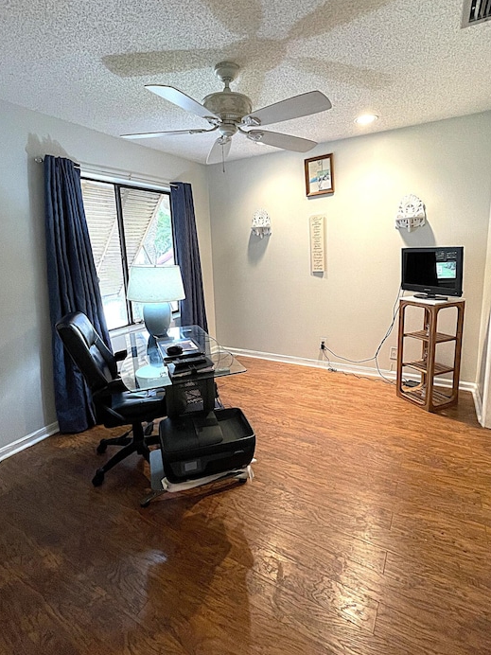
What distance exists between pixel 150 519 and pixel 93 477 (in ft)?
1.98

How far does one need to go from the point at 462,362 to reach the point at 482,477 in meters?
1.41

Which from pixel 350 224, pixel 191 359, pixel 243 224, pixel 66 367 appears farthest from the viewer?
pixel 243 224

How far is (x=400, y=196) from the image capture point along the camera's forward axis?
10.5ft

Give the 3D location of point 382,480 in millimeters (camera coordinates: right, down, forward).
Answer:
(848, 931, 2185)

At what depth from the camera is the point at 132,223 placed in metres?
3.55

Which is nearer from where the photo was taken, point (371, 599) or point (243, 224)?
point (371, 599)

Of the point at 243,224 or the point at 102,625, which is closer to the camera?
the point at 102,625

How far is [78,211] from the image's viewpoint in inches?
107

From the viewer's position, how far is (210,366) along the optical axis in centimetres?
210

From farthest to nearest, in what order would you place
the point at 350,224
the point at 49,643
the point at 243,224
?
1. the point at 243,224
2. the point at 350,224
3. the point at 49,643

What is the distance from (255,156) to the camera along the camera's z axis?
12.7ft

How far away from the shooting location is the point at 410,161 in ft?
10.2

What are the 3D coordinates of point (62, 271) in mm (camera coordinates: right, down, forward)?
(-1436, -455, 2659)

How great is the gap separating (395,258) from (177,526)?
2.93 metres

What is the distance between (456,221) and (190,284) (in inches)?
109

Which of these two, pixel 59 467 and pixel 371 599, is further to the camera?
pixel 59 467

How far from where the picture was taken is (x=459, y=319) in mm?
2851

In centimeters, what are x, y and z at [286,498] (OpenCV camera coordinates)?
(24, 98, 207)

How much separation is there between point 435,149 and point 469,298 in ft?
4.57

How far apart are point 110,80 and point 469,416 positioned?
3.60 meters

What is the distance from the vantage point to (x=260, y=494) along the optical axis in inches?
83.0

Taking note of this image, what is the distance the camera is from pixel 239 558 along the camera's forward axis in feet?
5.56
